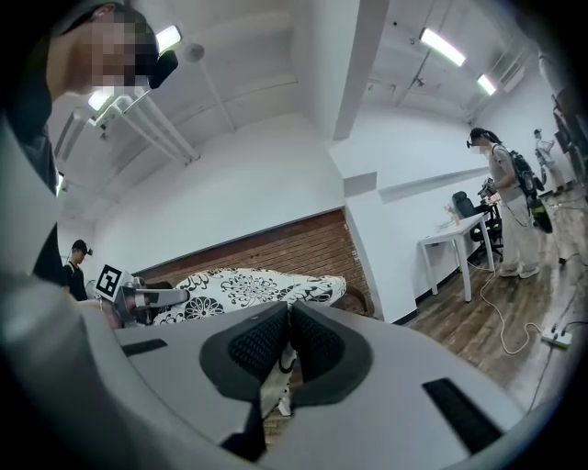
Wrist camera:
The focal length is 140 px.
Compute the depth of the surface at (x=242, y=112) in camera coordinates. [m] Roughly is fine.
about 1.34m
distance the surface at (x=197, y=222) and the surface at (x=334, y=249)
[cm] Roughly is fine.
about 139cm
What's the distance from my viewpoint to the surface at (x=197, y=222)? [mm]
about 1252mm
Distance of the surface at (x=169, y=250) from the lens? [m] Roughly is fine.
about 1.23m
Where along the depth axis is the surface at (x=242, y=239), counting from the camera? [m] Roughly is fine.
about 1.28m
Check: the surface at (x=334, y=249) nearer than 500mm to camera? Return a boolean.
false
